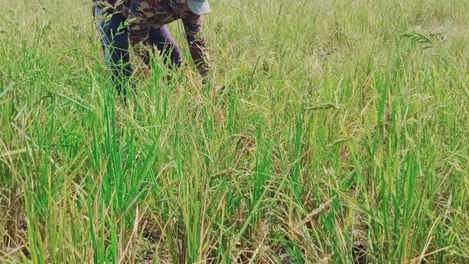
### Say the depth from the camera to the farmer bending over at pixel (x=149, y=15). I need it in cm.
Estimated at 399.3 centimeters.

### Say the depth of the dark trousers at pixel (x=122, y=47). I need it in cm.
Estimated at 415.7 centimeters.

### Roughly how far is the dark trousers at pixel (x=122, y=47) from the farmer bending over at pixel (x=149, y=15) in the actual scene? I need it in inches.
Best guess: 13.6 inches.

